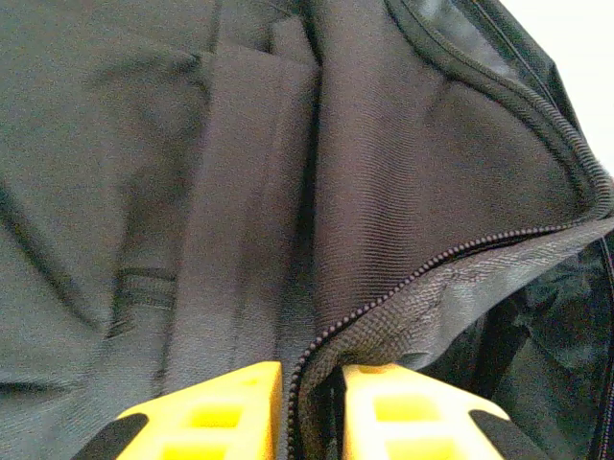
### Is the spot at column 353, row 359 more than 1 inch from where the picture was taken?
Yes

### Distance from the spot at column 134, row 416 to the spot at column 312, row 420? Tell me briefly.
Somewhere around 1.3 inches.

### Depth to the spot at column 321, row 379, please. Tell me briefly.
Depth: 3.0 inches.

### I'd like the distance from the camera to the spot at column 423, row 437. Tell me briefly.
It's about 2.3 inches away.

### Can you measure the spot at column 353, row 359 to the spot at column 321, row 379? Tell me briefly.
Around 0.3 inches, point to point.

### Give me the range from the camera to the spot at column 567, row 73. Tell me briefly.
I'd estimate 12.7 inches.

### Estimate the camera's range to the spot at column 134, row 416. Tell me briefly.
Maybe 2.5 inches.

